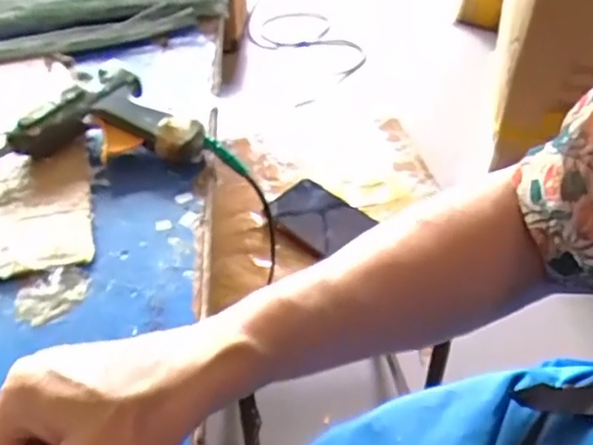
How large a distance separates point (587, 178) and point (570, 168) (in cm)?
1.2

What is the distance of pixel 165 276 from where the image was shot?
1.229ft

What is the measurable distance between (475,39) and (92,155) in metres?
1.79

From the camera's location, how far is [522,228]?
0.31 m

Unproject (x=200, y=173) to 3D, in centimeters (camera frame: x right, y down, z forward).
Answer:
(-7.1, -3.6, 44.5)

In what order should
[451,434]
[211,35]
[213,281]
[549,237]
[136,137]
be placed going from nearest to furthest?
[549,237] → [451,434] → [136,137] → [211,35] → [213,281]

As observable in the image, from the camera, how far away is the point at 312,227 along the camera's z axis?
0.69 metres

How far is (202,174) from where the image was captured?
445 mm

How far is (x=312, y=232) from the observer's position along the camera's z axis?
0.68m

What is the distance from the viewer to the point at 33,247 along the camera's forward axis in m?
0.38

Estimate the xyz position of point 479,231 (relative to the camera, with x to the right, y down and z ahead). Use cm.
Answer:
(9.1, 0.4, 30.0)

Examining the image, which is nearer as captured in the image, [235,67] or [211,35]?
[211,35]

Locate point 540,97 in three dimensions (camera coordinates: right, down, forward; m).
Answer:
(0.509, -0.260, 1.257)

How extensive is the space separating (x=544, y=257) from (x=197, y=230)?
217 mm

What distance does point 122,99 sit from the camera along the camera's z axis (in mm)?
460

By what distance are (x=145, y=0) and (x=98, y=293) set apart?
35.6 cm

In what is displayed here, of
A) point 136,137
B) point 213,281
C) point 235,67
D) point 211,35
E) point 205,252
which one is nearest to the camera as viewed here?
point 205,252

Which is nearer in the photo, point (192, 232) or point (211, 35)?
point (192, 232)

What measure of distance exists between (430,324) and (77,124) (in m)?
0.29

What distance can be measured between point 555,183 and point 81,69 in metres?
0.43

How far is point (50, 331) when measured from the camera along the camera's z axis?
0.35m

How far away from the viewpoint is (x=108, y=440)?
229mm

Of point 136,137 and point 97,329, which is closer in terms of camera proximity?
point 97,329
